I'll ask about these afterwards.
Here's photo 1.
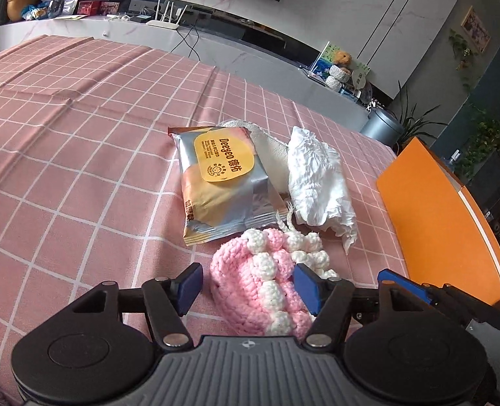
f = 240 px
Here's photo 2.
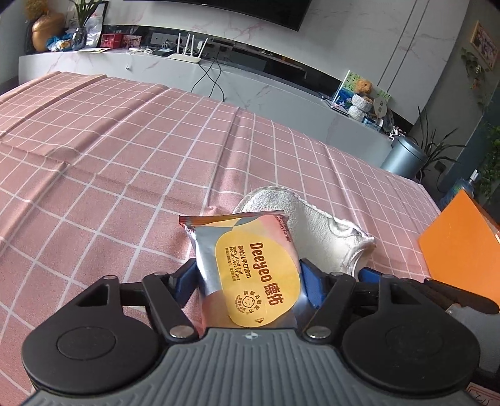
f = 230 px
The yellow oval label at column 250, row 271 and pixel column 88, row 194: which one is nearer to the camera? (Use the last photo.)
yellow oval label at column 250, row 271
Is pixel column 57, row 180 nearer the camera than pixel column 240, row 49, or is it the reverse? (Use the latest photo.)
pixel column 57, row 180
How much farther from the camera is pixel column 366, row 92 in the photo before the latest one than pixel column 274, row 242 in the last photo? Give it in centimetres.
141
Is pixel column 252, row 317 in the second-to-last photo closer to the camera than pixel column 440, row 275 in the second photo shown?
yes
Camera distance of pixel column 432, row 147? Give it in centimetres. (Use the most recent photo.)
149
